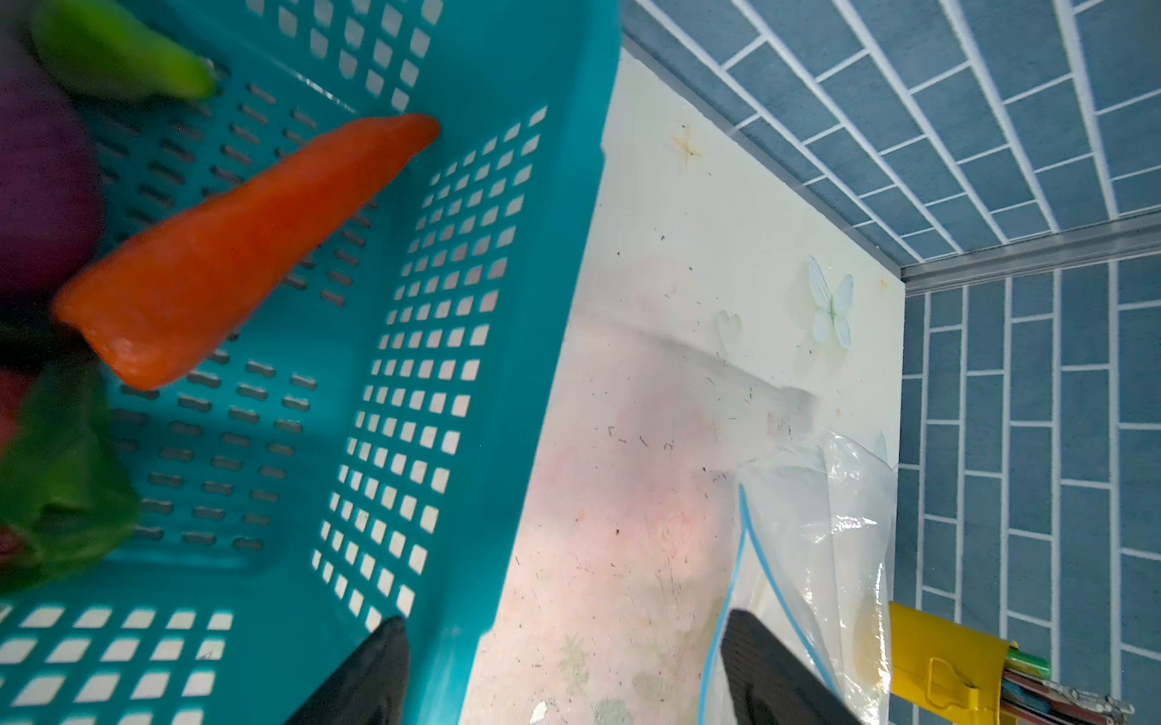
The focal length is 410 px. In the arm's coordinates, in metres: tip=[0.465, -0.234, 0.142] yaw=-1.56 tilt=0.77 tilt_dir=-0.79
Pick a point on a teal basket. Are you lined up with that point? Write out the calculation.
Teal basket: at (328, 466)
Going straight down, the gripper lands at: (410, 518)
Error right in the image ≈ -0.035 m
Error up in the image ≈ 0.025 m
Image right, in the arm's axes = (cos(yaw), sin(yaw)) = (cos(-1.56), sin(-1.56)) = (0.011, -1.000)
Image up, in the arm's axes = (-sin(yaw), cos(yaw)) = (1.000, 0.011)
Move = error right × image right + error up × image up = -0.035 × (0.011, -1.000) + 0.025 × (1.000, 0.011) = (0.025, 0.035) m
Goal = tip + move = (0.465, -0.234) + (0.025, 0.035) = (0.490, -0.199) m
Length of the move = √(0.025² + 0.035²) = 0.043 m
Lined up (within 0.02 m)? 0.043 ≥ 0.02, so no
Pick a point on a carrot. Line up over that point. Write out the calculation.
Carrot: at (171, 293)
Going straight down, the gripper lands at: (410, 518)
Error right in the image ≈ -0.080 m
Error up in the image ≈ 0.081 m
Image right, in the arm's axes = (cos(yaw), sin(yaw)) = (cos(-1.56), sin(-1.56)) = (0.011, -1.000)
Image up, in the arm's axes = (-sin(yaw), cos(yaw)) = (1.000, 0.011)
Move = error right × image right + error up × image up = -0.080 × (0.011, -1.000) + 0.081 × (1.000, 0.011) = (0.080, 0.081) m
Goal = tip + move = (0.465, -0.234) + (0.080, 0.081) = (0.545, -0.153) m
Length of the move = √(0.080² + 0.081²) = 0.114 m
Lined up before moving (within 0.02 m)? 0.114 ≥ 0.02, so no
